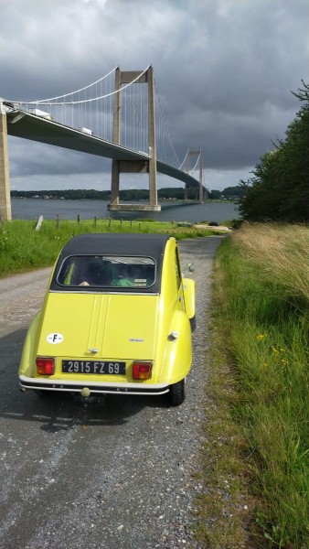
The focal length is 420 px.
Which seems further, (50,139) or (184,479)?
(50,139)

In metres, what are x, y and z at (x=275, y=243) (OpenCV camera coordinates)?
(2.53, -0.64, 8.76)

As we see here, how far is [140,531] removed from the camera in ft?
7.41

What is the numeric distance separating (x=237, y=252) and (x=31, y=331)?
10.5 metres

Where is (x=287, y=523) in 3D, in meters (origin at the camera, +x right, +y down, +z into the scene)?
(0.70, 1.31, 2.21)

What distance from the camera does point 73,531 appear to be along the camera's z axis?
7.41ft

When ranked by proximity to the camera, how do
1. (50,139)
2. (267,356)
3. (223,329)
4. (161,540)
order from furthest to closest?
(50,139)
(223,329)
(267,356)
(161,540)

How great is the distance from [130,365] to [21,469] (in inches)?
41.0

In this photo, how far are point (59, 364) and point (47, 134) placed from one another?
36299mm

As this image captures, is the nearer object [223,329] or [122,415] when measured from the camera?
[122,415]

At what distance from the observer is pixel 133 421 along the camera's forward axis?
3498 mm

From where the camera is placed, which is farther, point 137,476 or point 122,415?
point 122,415

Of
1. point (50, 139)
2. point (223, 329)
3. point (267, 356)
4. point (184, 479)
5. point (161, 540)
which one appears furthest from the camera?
point (50, 139)

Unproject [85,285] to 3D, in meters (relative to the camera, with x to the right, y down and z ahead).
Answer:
(-0.64, 0.11, 3.91)

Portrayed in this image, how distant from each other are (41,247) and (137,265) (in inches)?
406

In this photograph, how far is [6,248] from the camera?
12398mm

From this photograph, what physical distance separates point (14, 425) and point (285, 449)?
2.10 m

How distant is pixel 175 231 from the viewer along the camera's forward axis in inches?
1251

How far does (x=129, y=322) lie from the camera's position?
3.56 m

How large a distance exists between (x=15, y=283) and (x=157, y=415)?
733 cm

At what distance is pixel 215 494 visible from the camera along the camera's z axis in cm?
251

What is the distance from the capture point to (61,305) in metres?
3.77

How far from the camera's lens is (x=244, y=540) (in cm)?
217
